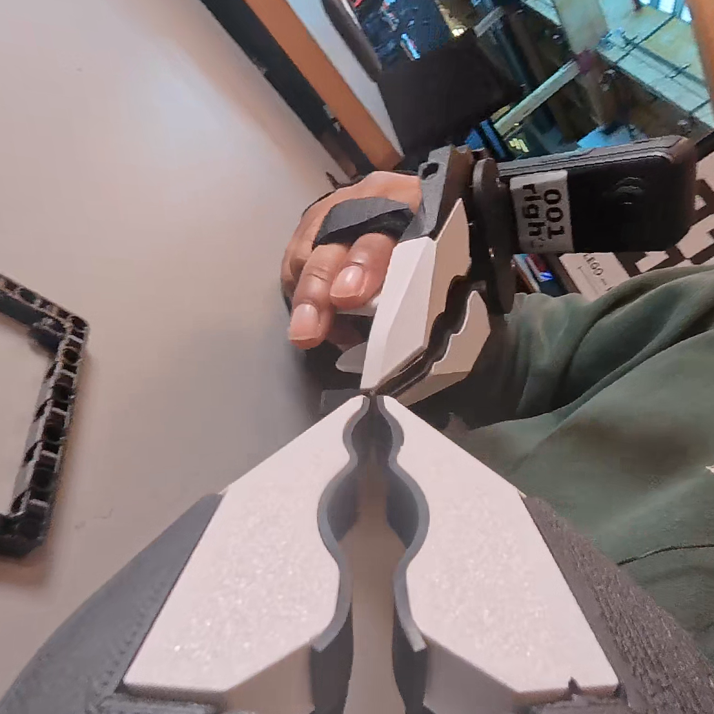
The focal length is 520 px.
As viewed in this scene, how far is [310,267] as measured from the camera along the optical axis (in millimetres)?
226

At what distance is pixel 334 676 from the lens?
6.9 centimetres

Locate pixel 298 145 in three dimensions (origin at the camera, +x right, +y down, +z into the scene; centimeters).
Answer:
(-5.9, -20.7, 58.6)

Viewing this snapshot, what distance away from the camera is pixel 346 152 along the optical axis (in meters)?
0.735

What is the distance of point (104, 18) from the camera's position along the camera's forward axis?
0.375 metres

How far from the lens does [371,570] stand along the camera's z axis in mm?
246

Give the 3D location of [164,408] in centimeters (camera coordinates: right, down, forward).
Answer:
(-7.5, 2.3, 20.5)

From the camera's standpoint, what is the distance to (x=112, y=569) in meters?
0.147

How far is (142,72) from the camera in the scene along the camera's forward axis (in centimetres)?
37.5

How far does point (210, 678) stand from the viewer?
59 millimetres

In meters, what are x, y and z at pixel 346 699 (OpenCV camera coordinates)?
(-0.004, 0.134, 0.182)

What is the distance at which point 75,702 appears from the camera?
57 millimetres
